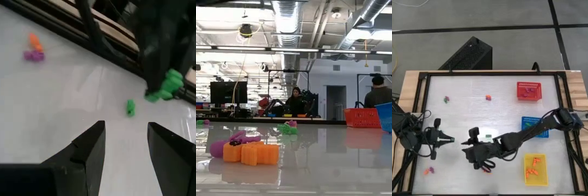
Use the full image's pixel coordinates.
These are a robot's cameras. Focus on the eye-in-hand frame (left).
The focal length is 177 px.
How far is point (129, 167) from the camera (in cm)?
30.2
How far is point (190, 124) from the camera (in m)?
0.458
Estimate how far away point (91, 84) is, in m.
0.356
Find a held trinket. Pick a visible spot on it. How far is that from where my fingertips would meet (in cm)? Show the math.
Where the fingertips would meet: pixel (128, 128), depth ≈ 10.9 cm
Held trinket: pixel (166, 86), depth ≈ 14.0 cm
Forward = object depth - fingertip depth = 14.0 - 10.9 = 3.1 cm
Right of the fingertips ≈ 3.3 cm
Down from the fingertips ≈ -2.8 cm
Total distance = √(forward² + right² + down²) = √(3.1² + 3.3² + (-2.8)²) = 5.3 cm
